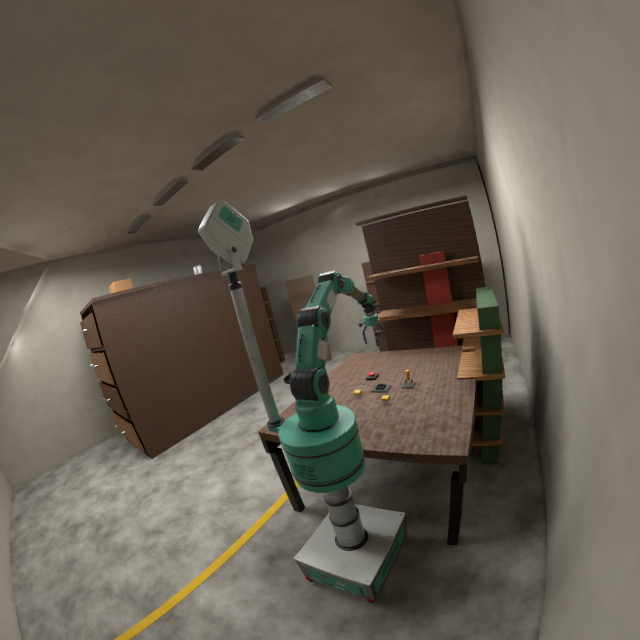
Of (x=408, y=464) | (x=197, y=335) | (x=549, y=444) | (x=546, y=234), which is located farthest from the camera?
(x=197, y=335)

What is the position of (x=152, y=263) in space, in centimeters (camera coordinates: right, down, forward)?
(-346.2, -116.8, 500.3)

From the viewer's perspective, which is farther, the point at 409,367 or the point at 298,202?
the point at 298,202

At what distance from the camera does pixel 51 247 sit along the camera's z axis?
9.066ft

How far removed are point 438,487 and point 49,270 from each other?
6144 mm

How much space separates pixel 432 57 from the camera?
1393mm

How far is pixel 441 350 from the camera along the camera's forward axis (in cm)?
245.9

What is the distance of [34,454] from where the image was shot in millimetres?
2473

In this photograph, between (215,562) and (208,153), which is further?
(208,153)

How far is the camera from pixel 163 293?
3585mm

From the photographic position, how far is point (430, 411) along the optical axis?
1.547 m

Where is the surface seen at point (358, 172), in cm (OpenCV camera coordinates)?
(65.4, -250.5, 428.1)

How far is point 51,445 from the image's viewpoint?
9.176ft

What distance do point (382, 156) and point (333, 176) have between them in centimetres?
93.3

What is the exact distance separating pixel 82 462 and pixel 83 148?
14.549ft

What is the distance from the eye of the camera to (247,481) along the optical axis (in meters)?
2.442

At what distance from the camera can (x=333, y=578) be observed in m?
1.073

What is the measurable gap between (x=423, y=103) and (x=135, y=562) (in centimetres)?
506.9

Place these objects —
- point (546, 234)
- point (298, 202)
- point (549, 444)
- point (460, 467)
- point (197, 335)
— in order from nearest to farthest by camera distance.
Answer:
1. point (460, 467)
2. point (546, 234)
3. point (549, 444)
4. point (197, 335)
5. point (298, 202)

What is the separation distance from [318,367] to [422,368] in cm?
139.3

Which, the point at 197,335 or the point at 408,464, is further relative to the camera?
the point at 197,335

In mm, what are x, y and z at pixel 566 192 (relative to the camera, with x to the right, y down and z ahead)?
(1065, -551, 786)

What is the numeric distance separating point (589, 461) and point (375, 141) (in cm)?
381.1
